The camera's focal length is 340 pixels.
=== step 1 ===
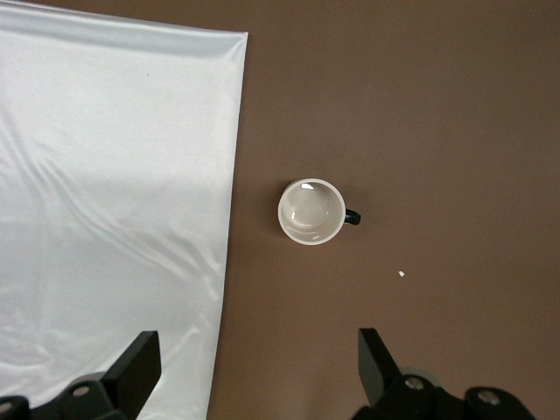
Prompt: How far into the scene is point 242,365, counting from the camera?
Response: 60.4cm.

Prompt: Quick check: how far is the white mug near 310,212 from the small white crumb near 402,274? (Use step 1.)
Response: 19.3cm.

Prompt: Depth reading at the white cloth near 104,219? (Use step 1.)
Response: 55.9cm.

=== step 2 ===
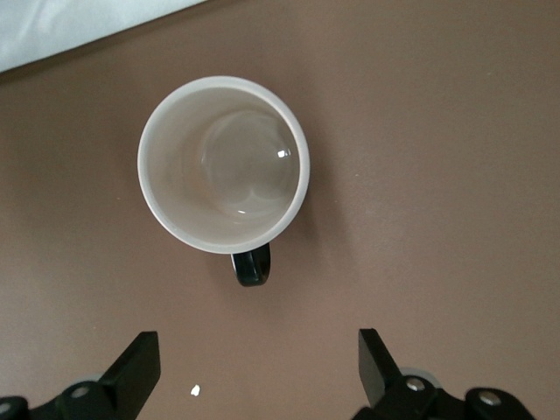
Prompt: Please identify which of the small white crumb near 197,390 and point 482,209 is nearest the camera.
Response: Point 482,209.

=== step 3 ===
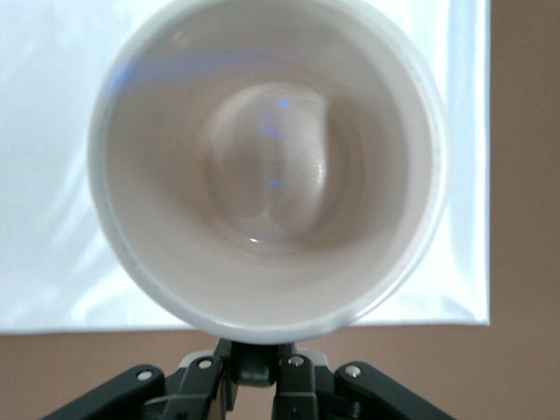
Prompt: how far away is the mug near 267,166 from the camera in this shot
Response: 16.9cm.

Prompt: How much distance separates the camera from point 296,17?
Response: 12.0cm.

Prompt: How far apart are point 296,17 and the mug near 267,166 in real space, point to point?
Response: 6.9cm.

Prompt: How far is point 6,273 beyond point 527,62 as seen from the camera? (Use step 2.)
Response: 5.8cm.

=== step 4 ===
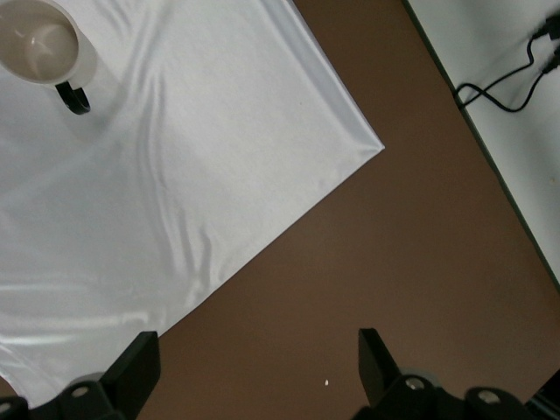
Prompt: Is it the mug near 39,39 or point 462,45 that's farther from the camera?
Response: Point 462,45.

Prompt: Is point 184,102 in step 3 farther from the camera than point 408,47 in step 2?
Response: No.

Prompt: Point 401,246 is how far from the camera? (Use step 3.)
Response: 12.9cm.

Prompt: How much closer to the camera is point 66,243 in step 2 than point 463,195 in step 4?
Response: 37.1cm.

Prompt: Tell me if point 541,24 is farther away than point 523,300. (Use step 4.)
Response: No.

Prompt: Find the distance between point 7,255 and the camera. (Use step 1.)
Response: 56.6cm.

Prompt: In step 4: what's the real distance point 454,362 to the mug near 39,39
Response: 93.4cm.

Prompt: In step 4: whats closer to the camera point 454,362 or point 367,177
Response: Point 367,177.

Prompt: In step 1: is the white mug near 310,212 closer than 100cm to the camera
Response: Yes.

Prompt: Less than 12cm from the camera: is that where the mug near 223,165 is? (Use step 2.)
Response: No.

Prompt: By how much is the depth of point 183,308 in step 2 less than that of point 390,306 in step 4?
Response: 37.4cm.

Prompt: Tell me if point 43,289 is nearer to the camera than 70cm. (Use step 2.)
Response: Yes.

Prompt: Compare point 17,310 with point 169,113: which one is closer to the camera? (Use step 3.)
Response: Point 169,113.

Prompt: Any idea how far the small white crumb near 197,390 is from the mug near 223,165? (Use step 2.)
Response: 20.0cm.

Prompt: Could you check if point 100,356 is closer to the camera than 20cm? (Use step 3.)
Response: No.

